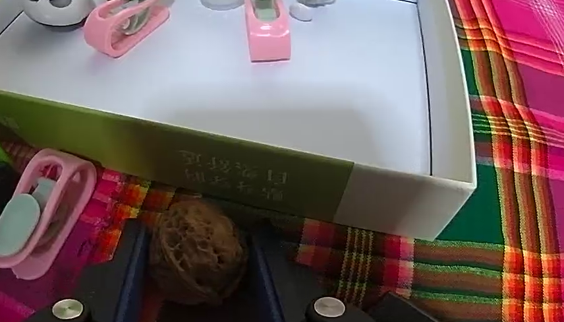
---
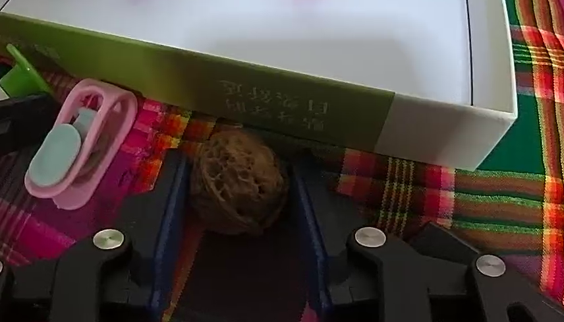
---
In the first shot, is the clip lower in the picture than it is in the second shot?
yes
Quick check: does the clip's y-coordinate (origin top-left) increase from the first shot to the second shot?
no
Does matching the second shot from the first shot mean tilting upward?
no
